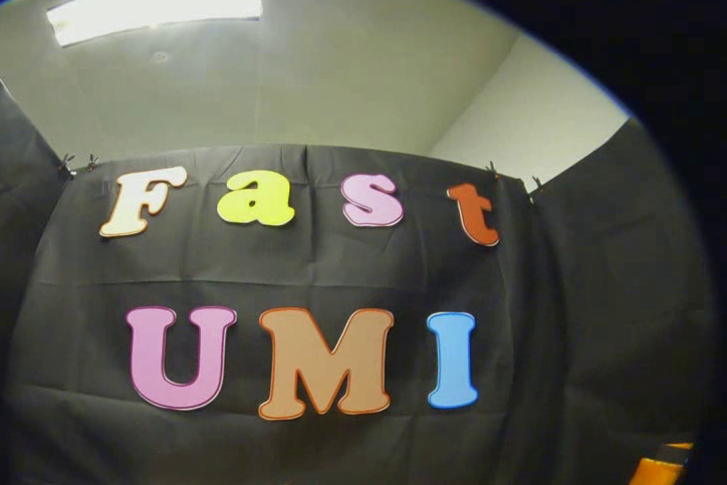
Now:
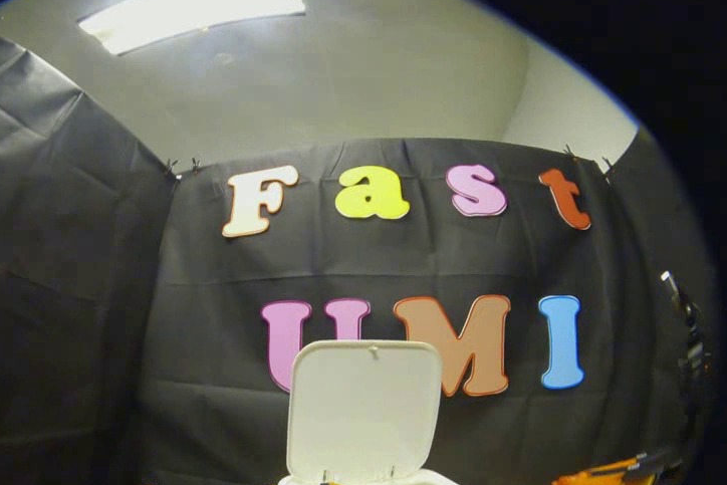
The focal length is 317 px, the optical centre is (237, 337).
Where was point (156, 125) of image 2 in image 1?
[75, 118]
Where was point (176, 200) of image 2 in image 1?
[64, 196]
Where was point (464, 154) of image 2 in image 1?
[368, 163]
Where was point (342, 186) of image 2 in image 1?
[229, 189]
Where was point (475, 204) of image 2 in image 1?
[368, 214]
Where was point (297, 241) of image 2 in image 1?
[173, 244]
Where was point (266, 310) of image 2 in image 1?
[131, 315]
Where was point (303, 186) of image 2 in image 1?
[190, 188]
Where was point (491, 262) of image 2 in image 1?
[376, 275]
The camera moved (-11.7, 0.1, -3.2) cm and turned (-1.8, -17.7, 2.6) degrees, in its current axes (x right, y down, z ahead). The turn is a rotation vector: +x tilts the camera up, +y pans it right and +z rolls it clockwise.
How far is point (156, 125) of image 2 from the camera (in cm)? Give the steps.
Match in image 1: (75, 118)
Lens distortion: too large to triangulate
Depth by eye ≈ 163.9 cm
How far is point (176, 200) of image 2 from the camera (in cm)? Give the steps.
Match in image 1: (64, 196)
Lens distortion: too large to triangulate
Depth by eye ≈ 110.8 cm
